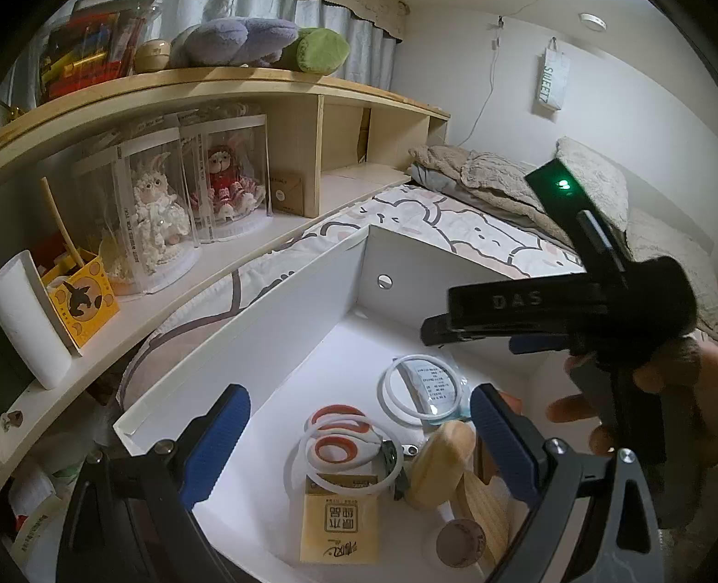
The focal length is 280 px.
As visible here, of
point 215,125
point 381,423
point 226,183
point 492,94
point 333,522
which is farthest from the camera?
point 492,94

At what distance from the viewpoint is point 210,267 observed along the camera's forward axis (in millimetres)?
384

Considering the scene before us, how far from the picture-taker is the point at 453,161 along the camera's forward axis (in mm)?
915

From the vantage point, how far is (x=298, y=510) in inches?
6.51

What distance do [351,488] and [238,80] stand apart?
44.2cm

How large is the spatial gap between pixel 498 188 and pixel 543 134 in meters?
0.569

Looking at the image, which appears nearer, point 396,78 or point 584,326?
point 584,326

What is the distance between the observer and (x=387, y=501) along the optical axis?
0.177 metres

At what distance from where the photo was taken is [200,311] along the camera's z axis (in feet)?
1.071

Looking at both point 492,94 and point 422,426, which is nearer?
point 422,426

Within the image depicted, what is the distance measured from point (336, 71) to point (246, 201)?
0.744 meters

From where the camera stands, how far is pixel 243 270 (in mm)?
402

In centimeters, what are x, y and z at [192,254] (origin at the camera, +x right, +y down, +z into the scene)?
(-26.3, -6.1, 38.9)

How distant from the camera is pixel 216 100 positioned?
309mm

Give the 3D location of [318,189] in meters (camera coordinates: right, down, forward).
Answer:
(-0.078, -0.198, 0.518)

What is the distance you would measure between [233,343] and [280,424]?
0.102 m

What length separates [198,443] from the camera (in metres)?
0.067

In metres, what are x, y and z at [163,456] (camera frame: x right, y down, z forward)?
(-0.058, 0.048, 0.058)

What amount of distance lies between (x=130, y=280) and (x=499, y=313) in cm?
42.7

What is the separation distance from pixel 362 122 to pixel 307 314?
3.335ft

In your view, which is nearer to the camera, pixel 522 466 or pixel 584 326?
pixel 522 466

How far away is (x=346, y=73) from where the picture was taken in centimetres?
86.1

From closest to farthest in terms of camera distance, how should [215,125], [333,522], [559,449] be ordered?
1. [559,449]
2. [333,522]
3. [215,125]
